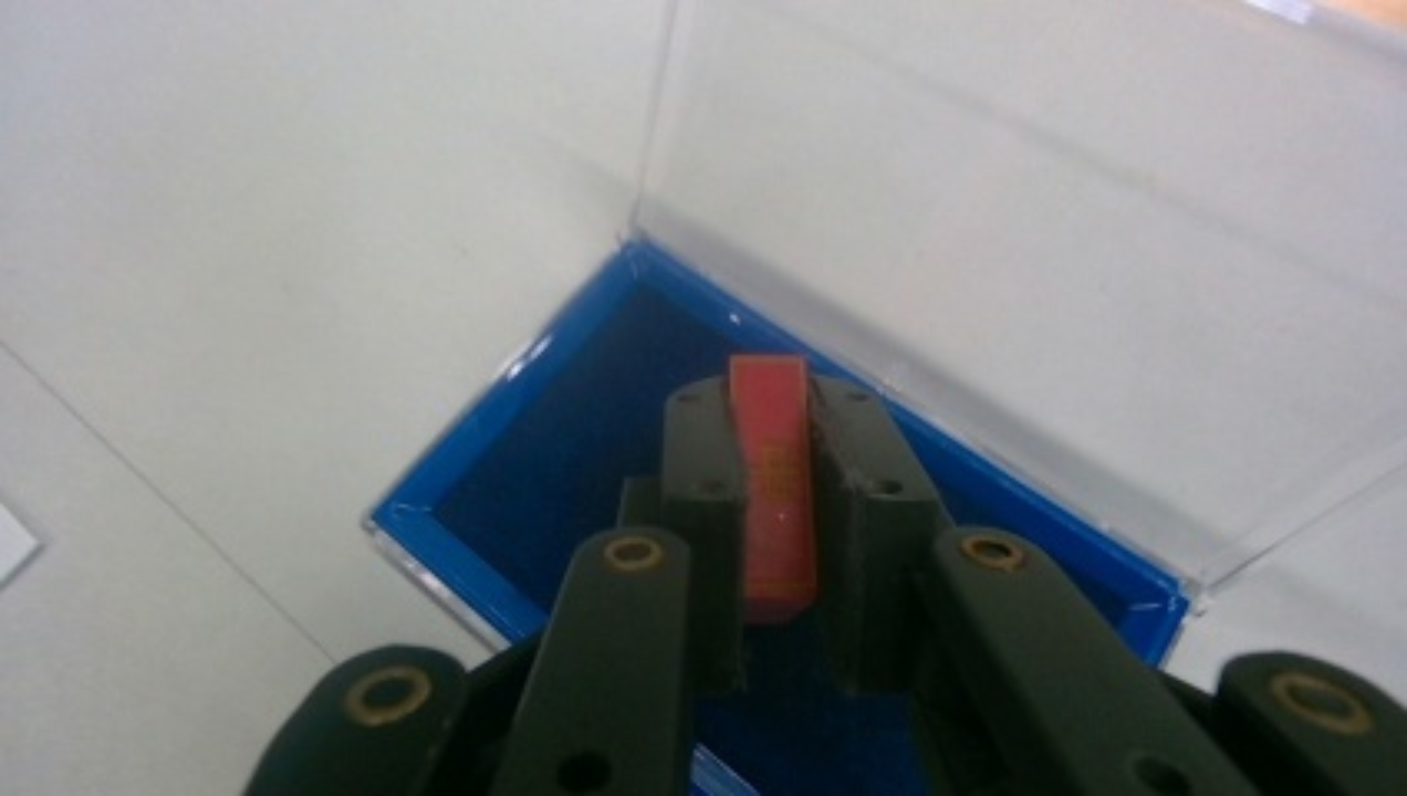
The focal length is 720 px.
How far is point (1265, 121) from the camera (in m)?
0.195
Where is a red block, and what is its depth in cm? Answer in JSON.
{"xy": [768, 389], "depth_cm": 10.5}
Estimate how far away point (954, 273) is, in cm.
17.7
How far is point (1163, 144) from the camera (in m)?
0.192
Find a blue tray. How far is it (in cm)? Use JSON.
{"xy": [509, 489], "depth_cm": 14.2}
